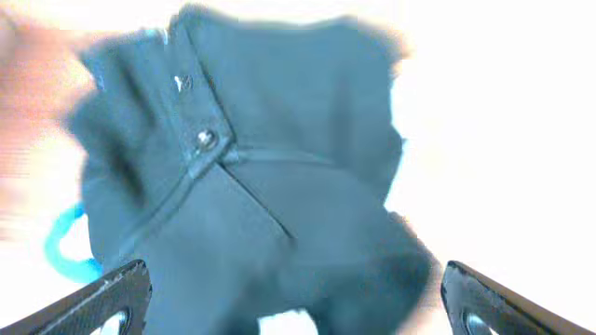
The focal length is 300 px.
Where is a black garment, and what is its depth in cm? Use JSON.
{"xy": [252, 214], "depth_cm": 15.6}
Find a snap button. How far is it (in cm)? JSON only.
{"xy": [203, 140], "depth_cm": 16.7}
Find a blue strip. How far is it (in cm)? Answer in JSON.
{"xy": [54, 246], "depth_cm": 23.5}
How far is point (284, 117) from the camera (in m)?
0.177
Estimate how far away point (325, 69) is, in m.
0.199
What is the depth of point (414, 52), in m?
0.362
